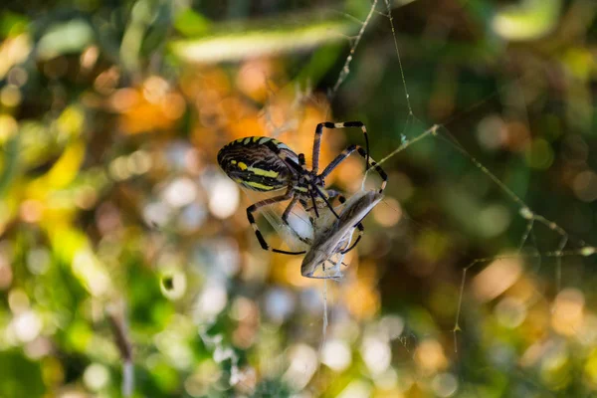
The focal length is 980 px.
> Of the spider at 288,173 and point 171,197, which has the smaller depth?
The spider at 288,173.
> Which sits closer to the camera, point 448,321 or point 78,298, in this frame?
Point 78,298.
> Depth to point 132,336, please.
0.198 m.
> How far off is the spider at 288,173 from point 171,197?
0.053 m.
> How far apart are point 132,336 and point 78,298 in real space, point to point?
0.016 m.
